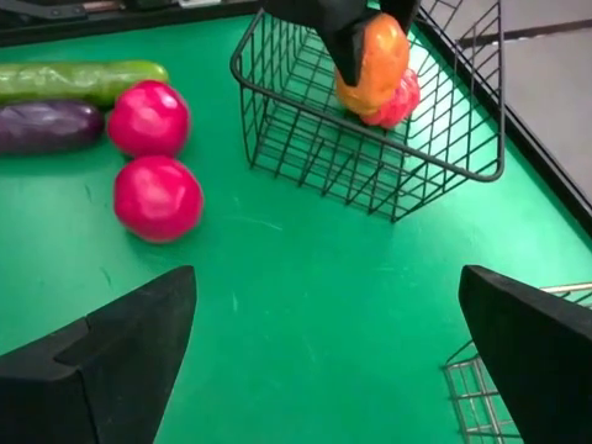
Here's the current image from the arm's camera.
* **pixel (146, 417) distance to camera:** 7.9 cm
* **Euclidean distance pixel (324, 329) to pixel (265, 320):** 5.2 cm
* **pixel (279, 378) z-depth:** 31.5 cm
* **depth at pixel (285, 210):** 38.7 cm
